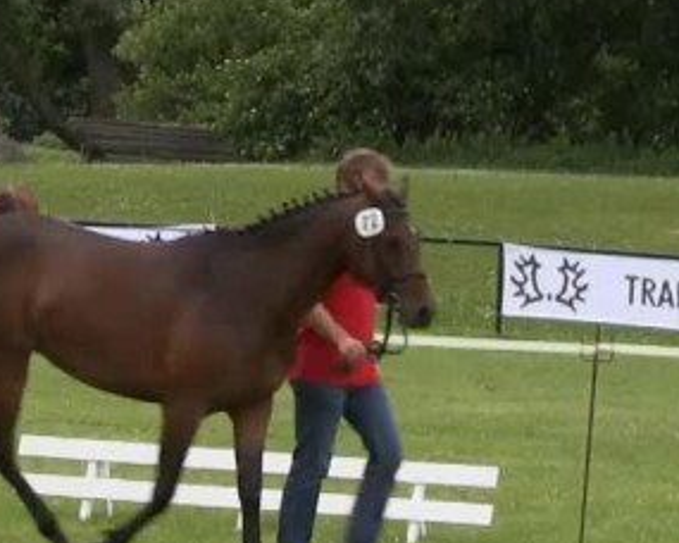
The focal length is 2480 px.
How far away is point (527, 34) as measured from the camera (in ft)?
151

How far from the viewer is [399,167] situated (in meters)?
42.1

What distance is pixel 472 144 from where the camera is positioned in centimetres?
4430

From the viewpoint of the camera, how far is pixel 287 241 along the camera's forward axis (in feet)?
38.9

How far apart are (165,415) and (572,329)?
15428mm

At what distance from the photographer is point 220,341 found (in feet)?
38.3

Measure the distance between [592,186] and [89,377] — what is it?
25.8 meters

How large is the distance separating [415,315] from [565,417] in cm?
929

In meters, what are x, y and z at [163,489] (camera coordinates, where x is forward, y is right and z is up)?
(11.75, -0.84, -1.03)

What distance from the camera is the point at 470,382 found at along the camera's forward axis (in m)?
23.3

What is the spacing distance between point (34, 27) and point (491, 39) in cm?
1482

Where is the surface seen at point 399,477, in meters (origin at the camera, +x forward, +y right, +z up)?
(13.61, 0.33, -1.13)

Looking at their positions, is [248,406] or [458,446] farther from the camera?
[458,446]

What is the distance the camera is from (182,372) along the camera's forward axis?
11745mm

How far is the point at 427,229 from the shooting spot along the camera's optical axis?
1315 inches

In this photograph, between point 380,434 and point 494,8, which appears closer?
point 380,434

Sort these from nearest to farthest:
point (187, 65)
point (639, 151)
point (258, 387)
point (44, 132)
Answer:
point (258, 387) → point (639, 151) → point (187, 65) → point (44, 132)

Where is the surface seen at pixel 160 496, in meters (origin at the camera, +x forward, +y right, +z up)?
(11.77, -0.85, -1.07)

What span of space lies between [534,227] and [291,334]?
22.6 meters

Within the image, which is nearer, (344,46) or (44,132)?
(344,46)

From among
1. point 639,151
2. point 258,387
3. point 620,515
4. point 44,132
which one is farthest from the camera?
point 44,132

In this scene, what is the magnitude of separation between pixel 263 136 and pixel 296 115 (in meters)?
0.78

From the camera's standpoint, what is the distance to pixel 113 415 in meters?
19.6
